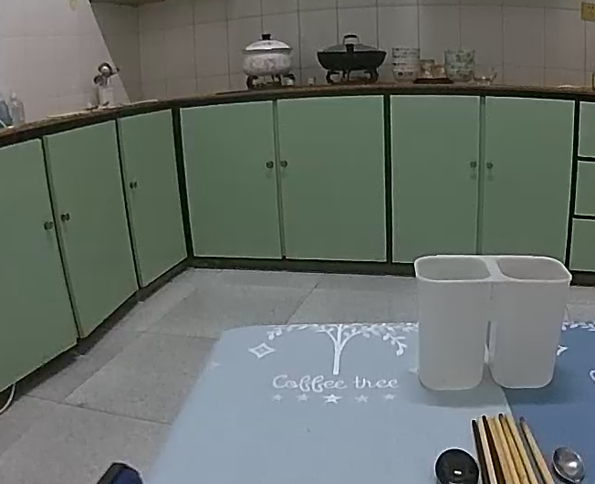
Q1. Depth estimate for the point at x=258, y=199, please. (Unit: cm) Leave out the unit.
A1. 243

Q2. How much depth separates the point at x=143, y=423 from the point at x=151, y=246, in cm? Leave out the unit.
A2. 89

Q3. How much extra distance from the camera does the point at x=128, y=78 have compared with the point at x=407, y=245, in cm? Leave out the unit.
A3. 64

Q4. Please tell me the depth of the point at x=242, y=148 as seen from the camera. (Unit: cm) Leave out the unit.
A4. 239

